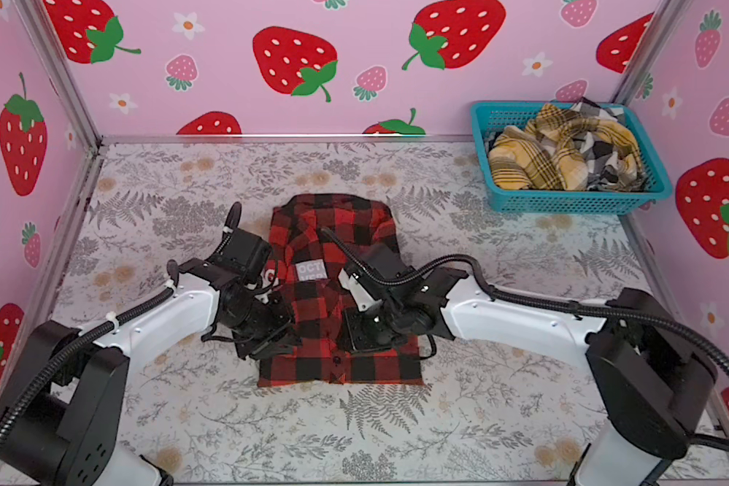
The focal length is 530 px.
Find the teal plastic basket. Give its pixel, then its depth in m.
(489, 119), 1.177 m
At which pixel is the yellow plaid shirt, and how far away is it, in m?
(582, 147), 1.079 m
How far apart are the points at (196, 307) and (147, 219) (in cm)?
54.8
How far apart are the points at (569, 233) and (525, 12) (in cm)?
44.7
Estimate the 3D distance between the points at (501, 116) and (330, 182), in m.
0.406
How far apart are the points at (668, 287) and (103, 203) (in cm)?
115.2
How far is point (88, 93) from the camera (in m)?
1.172
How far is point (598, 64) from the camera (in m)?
1.121
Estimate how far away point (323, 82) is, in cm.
115.4
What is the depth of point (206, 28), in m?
1.062
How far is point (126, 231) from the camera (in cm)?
107.6
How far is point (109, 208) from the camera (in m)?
1.117
